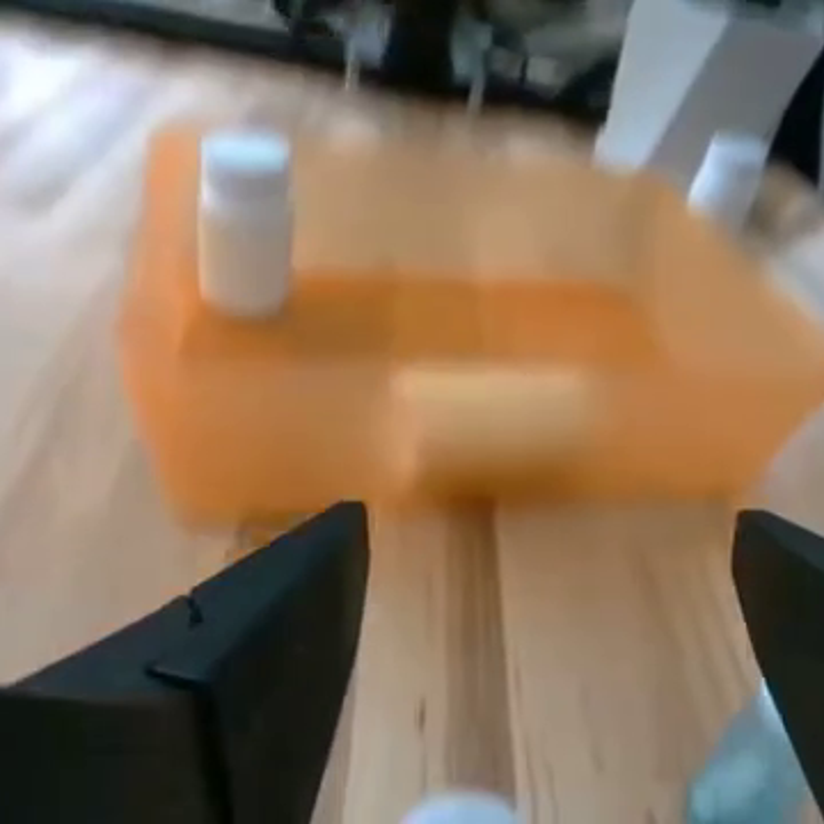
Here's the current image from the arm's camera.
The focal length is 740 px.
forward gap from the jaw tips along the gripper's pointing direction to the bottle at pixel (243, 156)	21.8 cm
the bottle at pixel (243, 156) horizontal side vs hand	Left
